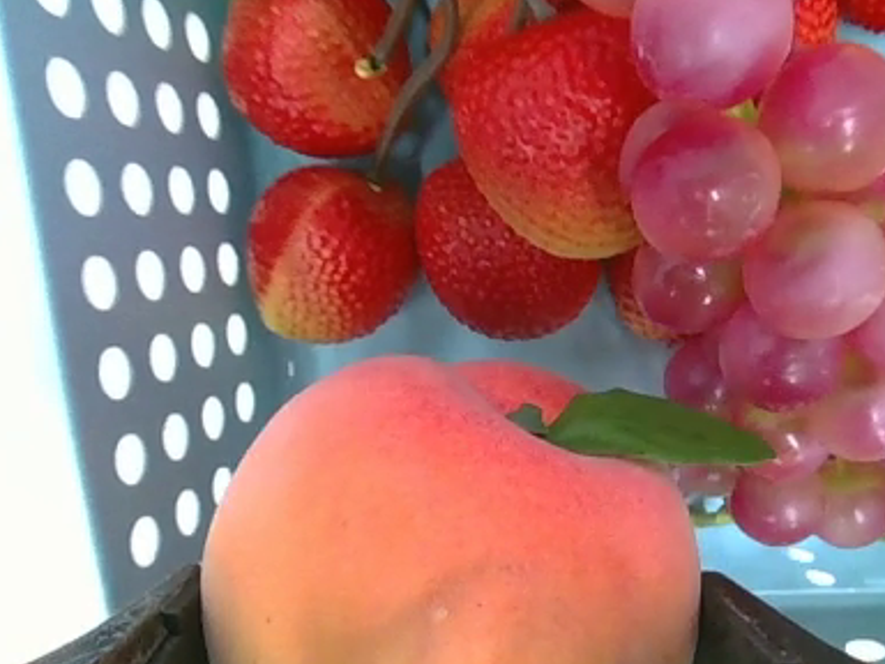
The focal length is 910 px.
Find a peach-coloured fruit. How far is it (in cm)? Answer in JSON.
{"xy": [443, 566], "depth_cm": 10.7}
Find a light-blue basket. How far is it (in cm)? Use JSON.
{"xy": [120, 243], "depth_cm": 14.7}
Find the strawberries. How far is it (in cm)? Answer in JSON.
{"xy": [533, 118], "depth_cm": 13.7}
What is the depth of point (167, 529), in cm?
16.0
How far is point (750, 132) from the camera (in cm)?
11.1
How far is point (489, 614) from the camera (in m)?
0.107
